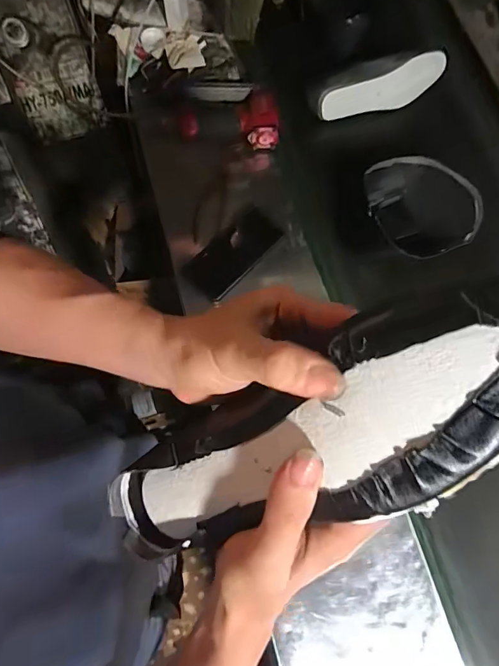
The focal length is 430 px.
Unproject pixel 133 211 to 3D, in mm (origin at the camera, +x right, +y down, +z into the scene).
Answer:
(-487, -508, 1788)

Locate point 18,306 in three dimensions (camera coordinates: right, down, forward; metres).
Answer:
(-0.159, -0.018, 0.294)

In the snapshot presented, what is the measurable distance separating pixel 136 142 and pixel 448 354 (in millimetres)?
771

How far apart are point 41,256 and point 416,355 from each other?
10.53 inches

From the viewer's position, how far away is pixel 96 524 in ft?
1.11

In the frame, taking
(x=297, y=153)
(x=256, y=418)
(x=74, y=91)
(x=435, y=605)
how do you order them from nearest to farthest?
(x=256, y=418) < (x=435, y=605) < (x=297, y=153) < (x=74, y=91)

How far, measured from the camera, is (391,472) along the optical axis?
20.1 cm

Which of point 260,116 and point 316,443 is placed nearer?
point 316,443

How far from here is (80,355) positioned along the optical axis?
308 millimetres

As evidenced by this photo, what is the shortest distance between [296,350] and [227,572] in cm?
13.4

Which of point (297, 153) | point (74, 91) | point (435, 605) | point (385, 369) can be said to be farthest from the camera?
point (74, 91)

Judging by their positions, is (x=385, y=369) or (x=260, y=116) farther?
(x=260, y=116)

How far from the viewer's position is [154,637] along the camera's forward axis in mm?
463

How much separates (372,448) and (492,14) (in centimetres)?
112.3

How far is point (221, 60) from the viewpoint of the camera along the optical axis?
33.62 inches

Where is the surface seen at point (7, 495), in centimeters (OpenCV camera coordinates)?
(-14.7, 9.9, 26.1)

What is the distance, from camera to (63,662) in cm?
26.5

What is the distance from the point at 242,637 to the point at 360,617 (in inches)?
15.72

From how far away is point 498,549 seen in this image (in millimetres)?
941

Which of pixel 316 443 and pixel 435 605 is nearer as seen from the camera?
pixel 316 443

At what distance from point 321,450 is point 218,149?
673 mm

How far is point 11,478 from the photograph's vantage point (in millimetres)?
271

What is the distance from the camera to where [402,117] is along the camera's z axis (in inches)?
34.58
